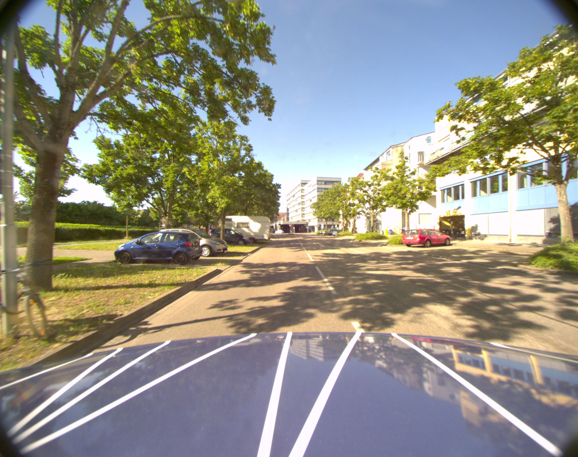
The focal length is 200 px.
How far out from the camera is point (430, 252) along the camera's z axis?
43.8 feet

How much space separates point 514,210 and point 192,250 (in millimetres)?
23431

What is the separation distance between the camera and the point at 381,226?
1626 inches

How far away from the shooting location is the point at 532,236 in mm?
14982

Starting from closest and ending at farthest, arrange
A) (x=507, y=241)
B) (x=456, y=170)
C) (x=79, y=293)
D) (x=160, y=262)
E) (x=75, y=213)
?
(x=79, y=293), (x=160, y=262), (x=456, y=170), (x=507, y=241), (x=75, y=213)

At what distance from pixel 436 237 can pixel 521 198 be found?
7276 millimetres

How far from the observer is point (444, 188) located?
23.5 m

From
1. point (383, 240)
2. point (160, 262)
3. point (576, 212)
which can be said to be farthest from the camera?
point (383, 240)

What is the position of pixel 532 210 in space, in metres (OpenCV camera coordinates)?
(17.83, -1.46, 14.93)

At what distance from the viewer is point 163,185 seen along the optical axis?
17661mm

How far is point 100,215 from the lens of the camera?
151 ft

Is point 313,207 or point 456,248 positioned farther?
point 313,207

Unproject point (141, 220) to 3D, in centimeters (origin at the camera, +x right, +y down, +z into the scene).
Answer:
(-5192, -375, 7112)

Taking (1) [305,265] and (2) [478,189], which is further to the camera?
(2) [478,189]

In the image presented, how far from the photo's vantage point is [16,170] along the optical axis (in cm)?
1340

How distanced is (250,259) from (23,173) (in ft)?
53.9

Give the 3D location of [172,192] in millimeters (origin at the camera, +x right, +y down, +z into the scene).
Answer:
(-10594, -3404, 18222)

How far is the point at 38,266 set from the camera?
294 inches

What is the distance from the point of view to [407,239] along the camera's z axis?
15.6 m

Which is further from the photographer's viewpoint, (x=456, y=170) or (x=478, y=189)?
(x=478, y=189)

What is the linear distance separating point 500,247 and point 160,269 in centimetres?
2065

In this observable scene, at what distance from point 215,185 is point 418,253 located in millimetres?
14911

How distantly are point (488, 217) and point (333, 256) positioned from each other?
1679 cm
